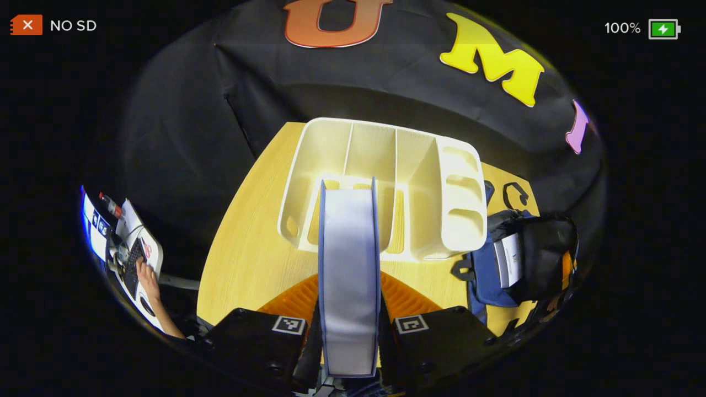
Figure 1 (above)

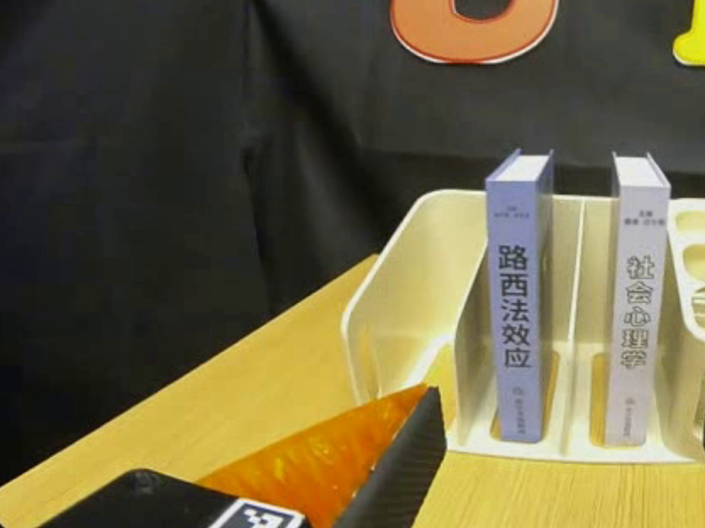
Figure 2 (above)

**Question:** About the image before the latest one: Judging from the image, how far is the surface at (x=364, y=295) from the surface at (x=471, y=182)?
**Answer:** about 29.2 centimeters

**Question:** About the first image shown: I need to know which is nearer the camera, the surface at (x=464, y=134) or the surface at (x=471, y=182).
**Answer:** the surface at (x=471, y=182)

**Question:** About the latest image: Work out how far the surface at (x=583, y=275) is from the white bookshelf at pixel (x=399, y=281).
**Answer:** about 18.6 centimeters

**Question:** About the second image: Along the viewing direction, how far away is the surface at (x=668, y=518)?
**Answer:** about 27.2 centimeters

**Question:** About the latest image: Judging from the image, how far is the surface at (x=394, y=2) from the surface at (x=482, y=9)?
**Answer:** about 14.4 centimeters

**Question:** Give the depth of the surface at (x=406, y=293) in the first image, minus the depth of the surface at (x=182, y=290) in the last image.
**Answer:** -78.0 centimeters

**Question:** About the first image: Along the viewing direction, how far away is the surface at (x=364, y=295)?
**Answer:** about 10.2 centimeters

